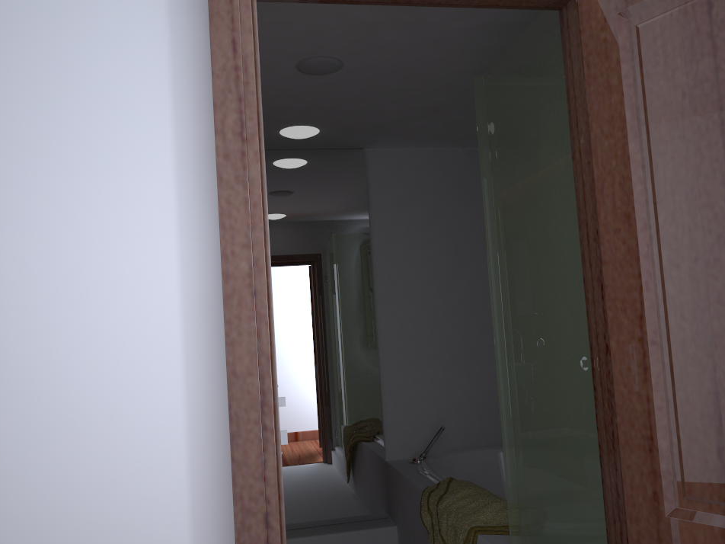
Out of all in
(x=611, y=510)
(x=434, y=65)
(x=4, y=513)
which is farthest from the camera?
(x=434, y=65)

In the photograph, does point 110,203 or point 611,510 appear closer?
point 110,203

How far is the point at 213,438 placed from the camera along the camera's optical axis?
4.10 ft

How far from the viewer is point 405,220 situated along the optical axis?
4.12m

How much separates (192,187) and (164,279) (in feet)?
0.60

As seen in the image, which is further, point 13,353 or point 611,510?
point 611,510

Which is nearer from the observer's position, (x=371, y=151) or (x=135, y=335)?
(x=135, y=335)

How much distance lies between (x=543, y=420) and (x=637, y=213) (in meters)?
0.89

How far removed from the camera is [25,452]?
1.19 m

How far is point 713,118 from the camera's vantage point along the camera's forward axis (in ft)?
3.91

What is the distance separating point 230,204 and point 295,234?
273 centimetres

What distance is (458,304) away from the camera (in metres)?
4.13

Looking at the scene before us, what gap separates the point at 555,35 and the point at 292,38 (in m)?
1.09

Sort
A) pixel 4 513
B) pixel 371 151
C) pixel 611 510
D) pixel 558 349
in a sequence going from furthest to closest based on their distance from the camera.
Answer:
pixel 371 151 → pixel 558 349 → pixel 611 510 → pixel 4 513

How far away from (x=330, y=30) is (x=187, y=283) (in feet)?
5.05

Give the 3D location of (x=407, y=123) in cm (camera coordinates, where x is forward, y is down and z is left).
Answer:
(368, -80, -24)

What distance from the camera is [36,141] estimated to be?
4.09 ft

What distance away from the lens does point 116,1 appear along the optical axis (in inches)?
51.2

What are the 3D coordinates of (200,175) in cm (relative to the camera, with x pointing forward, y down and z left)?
(130, -18, 31)

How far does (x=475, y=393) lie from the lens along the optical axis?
13.4ft

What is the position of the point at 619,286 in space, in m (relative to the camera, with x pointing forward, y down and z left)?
(1.34, 0.03, -0.51)

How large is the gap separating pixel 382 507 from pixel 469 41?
8.53ft

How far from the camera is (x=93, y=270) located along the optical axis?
1.24m
